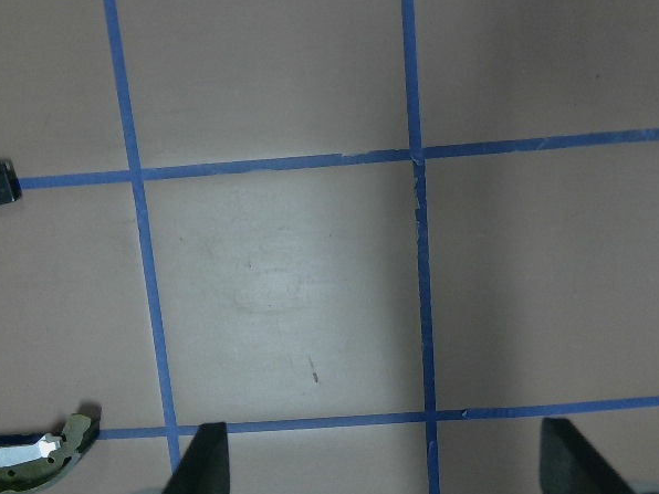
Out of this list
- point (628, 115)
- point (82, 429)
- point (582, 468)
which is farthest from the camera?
point (82, 429)

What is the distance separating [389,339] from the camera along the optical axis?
0.460m

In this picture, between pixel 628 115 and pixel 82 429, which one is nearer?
pixel 628 115

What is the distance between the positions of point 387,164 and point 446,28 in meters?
0.117

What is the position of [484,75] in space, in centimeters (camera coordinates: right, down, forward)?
(12.7, -14.0, 41.6)

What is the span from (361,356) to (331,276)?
0.079 m

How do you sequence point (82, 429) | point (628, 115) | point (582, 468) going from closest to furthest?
point (582, 468) → point (628, 115) → point (82, 429)

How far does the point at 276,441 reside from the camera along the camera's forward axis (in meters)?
0.482

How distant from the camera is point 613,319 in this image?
0.447 m

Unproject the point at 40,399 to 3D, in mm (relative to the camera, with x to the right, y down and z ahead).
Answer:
(-270, 143, 484)

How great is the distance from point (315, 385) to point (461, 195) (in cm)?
21.5

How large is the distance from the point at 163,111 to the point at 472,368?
351mm

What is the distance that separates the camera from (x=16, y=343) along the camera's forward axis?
1.557 ft

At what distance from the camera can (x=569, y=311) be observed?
44.8 cm

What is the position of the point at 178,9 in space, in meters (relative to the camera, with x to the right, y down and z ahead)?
(-0.122, -0.192, 0.417)

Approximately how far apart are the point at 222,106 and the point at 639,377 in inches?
17.24

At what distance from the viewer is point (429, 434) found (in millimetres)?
474

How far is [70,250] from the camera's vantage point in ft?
1.498

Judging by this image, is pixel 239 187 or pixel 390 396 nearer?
pixel 239 187

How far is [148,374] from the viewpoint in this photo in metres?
0.475

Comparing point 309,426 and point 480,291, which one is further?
point 309,426

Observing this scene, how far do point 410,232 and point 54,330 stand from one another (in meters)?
0.333

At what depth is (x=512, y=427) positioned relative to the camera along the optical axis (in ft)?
1.540
